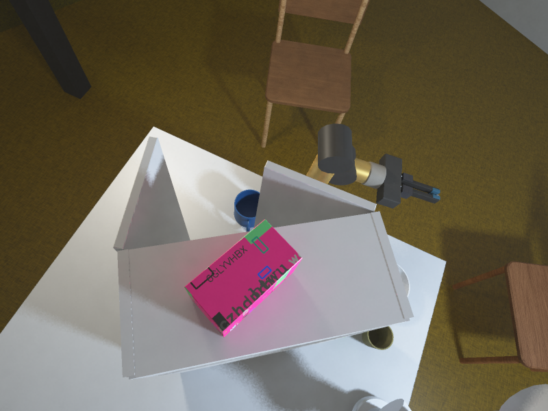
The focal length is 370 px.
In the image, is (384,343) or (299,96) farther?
(299,96)

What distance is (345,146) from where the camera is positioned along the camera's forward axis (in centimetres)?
80.7

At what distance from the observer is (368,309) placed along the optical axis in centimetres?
51.2

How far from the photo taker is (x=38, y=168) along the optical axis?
2085mm

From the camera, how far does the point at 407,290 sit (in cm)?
107.4

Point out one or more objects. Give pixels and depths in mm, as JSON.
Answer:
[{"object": "cup", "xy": [379, 338], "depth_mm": 1039}, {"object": "mug", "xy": [246, 208], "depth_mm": 1153}, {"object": "box", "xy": [243, 277], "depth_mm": 434}]

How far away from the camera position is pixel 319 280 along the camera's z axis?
521mm

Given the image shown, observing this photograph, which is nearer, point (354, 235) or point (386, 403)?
point (354, 235)

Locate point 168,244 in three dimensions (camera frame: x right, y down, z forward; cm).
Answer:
(-14.5, 5.4, 51.8)

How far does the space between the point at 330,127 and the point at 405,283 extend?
1.778 feet

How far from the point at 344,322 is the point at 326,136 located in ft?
1.457

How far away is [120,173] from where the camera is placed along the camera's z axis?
3.800ft

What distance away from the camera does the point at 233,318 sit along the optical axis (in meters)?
0.415

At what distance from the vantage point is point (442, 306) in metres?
2.024

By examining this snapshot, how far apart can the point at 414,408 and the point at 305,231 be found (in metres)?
1.699

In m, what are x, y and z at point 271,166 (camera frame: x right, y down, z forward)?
(-0.004, -0.061, 0.584)

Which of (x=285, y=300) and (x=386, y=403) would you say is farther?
(x=386, y=403)

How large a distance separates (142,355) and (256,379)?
59.0cm
